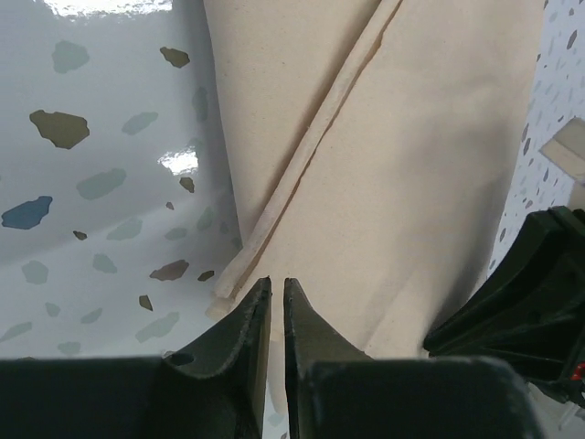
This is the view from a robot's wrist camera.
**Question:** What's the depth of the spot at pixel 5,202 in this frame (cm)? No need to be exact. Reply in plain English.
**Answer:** The spot at pixel 5,202 sits 14 centimeters from the camera.

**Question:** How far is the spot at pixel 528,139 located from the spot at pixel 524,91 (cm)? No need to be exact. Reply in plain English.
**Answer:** The distance separating the spot at pixel 528,139 and the spot at pixel 524,91 is roughly 13 centimeters.

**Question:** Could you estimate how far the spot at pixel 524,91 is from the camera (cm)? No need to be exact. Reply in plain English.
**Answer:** Looking through the camera, the spot at pixel 524,91 is about 29 centimeters away.

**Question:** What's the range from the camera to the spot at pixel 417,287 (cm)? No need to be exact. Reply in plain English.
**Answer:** The spot at pixel 417,287 sits 26 centimeters from the camera.

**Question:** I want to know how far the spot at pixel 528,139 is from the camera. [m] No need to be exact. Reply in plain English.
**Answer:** From where the picture was taken, the spot at pixel 528,139 is about 0.40 meters away.

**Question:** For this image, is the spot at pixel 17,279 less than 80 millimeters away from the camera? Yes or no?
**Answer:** No

